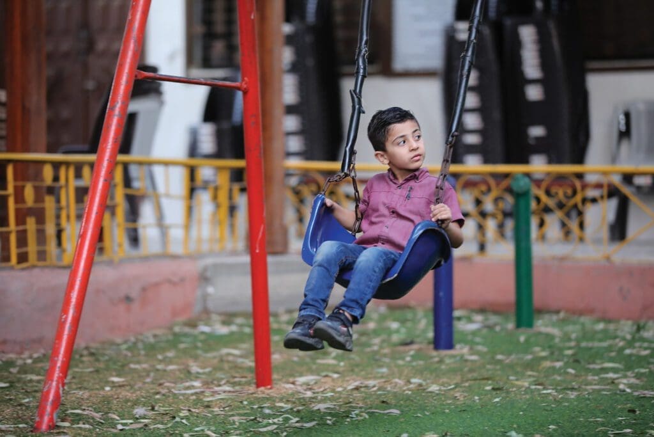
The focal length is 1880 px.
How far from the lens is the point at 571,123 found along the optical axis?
17.4 metres

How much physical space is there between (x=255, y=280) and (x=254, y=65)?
109 centimetres

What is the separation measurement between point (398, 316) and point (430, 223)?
7.56m

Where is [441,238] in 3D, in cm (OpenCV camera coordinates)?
(41, 7, 681)

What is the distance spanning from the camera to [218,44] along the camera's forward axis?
19.6 meters

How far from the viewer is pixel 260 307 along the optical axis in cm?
942

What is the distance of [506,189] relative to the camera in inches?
654

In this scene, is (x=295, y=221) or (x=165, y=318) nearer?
(x=165, y=318)

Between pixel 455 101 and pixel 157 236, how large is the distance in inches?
406

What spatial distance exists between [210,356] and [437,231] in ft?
16.2

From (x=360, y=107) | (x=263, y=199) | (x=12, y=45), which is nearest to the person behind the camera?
(x=360, y=107)

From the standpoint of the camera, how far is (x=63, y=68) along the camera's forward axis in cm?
1952

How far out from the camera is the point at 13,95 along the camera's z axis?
468 inches

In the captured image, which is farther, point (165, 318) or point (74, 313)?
point (165, 318)

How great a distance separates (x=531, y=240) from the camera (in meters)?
12.3

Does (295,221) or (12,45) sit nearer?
(12,45)

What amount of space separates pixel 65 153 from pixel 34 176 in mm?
1349

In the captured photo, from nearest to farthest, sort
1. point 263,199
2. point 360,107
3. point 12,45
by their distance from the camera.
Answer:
1. point 360,107
2. point 263,199
3. point 12,45

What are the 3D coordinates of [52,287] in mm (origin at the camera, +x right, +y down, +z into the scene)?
(-1660, 417, 11383)

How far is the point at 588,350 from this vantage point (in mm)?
11289

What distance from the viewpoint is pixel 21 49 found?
1190cm

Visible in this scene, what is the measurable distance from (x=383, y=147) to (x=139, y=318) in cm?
577

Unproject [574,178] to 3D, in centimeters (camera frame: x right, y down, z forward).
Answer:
(190, -31, 1451)
